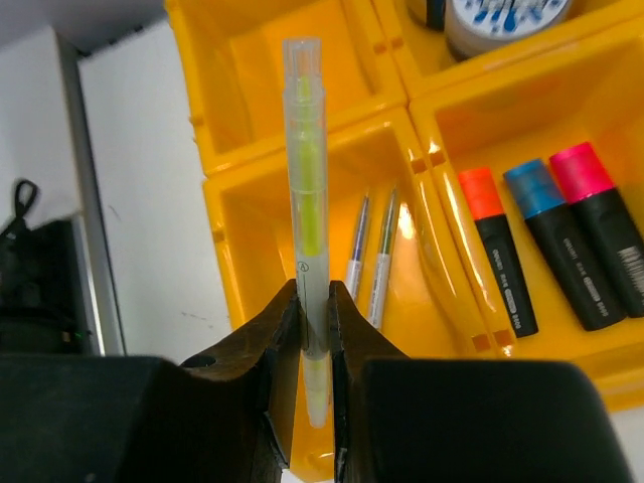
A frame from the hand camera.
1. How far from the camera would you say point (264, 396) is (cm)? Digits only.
6.7
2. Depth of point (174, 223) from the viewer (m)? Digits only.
0.310
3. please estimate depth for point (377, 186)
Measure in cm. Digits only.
26.5
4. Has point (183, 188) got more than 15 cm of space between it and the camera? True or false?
true
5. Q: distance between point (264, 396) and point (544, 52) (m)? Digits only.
0.205
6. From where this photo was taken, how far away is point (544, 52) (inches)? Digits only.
7.5
